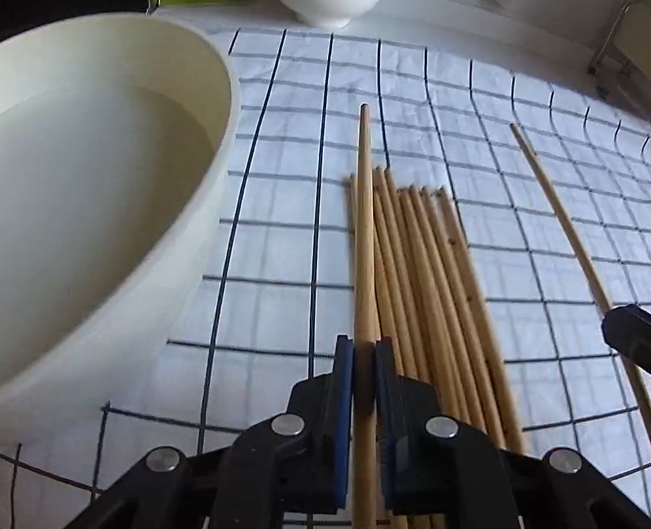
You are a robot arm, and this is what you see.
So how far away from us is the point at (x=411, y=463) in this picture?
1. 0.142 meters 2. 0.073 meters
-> 2
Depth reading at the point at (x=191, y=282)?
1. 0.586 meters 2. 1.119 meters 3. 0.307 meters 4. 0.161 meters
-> 4
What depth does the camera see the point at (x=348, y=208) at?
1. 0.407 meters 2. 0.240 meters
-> 2
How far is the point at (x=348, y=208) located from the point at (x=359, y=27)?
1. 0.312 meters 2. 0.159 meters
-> 1
